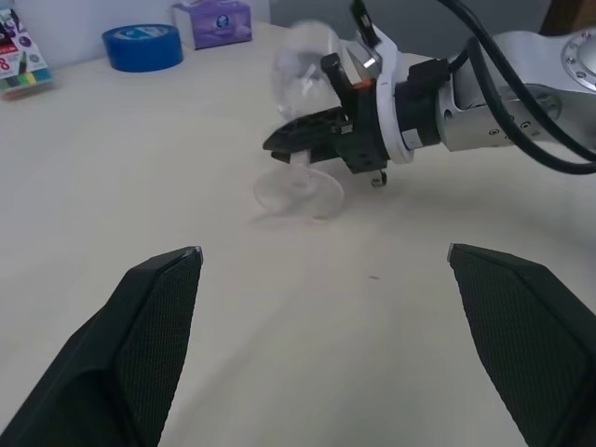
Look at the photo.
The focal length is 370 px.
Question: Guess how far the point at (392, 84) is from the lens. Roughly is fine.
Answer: 25 cm.

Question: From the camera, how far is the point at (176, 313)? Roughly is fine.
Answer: 8 cm.

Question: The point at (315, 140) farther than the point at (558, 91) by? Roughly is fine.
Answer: 6 cm.

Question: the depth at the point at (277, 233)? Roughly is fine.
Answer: 30 cm.

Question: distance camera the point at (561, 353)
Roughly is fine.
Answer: 6 cm.

